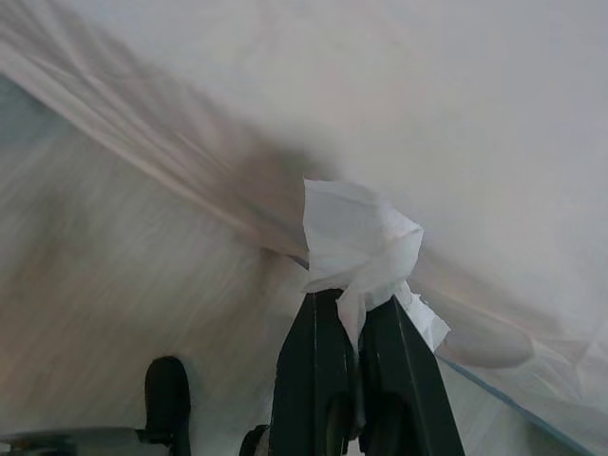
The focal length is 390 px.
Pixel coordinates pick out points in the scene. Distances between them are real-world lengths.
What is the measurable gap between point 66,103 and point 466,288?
34.7 centimetres

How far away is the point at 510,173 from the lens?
0.21 metres

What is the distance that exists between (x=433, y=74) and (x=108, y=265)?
64.3 cm

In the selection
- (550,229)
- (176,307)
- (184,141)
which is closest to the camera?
(550,229)

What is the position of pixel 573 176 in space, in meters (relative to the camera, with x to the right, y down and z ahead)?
(0.148, -0.027, 0.212)

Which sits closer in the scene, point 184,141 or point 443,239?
point 443,239

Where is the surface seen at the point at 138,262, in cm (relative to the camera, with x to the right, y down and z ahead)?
(-30.1, 6.9, 67.6)

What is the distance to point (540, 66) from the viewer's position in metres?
0.23

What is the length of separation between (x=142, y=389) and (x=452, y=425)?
2.298ft

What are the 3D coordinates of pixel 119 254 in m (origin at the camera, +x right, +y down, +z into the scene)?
(-0.336, 0.054, 0.678)

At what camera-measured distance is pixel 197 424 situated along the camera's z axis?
2.070ft

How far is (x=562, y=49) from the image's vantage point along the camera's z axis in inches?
9.02

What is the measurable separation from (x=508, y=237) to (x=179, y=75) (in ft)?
0.67

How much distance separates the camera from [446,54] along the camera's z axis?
0.23m

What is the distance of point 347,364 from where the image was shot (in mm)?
72

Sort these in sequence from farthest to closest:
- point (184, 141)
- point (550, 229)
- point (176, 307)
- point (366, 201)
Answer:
point (176, 307), point (184, 141), point (550, 229), point (366, 201)

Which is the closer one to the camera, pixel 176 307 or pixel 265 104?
pixel 265 104

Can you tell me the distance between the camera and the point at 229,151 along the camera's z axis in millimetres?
233

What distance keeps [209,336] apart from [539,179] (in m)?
0.58

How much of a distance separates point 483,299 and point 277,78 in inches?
6.72

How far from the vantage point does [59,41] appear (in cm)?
24.2

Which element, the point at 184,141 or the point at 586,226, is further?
the point at 184,141

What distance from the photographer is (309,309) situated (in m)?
0.08
